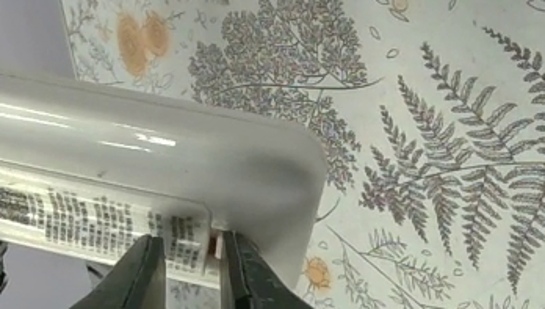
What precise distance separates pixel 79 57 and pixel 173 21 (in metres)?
0.18

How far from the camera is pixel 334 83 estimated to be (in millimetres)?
319

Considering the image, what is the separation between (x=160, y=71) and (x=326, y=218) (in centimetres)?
16.6

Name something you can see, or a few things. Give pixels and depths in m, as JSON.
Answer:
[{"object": "remote", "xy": [43, 137], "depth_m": 0.141}, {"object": "printed label", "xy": [66, 210], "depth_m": 0.149}]

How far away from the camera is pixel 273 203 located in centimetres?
14.3

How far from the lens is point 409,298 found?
0.32m

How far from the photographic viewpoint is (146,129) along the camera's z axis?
13.9 cm

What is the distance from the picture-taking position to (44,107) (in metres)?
0.14

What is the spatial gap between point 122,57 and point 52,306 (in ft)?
1.12

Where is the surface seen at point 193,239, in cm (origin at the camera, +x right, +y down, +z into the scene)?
(-1.8, 1.9, 14.9)

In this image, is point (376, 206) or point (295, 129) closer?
point (295, 129)

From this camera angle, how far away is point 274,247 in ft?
0.49

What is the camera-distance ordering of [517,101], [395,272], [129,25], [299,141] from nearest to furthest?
[299,141]
[517,101]
[395,272]
[129,25]

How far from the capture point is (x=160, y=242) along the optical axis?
0.456 feet

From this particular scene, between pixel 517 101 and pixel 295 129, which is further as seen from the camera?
pixel 517 101

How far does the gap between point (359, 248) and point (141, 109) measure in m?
0.22

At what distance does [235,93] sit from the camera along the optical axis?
387 millimetres

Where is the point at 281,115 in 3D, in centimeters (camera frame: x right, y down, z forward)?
(0.3, -2.0, 35.9)
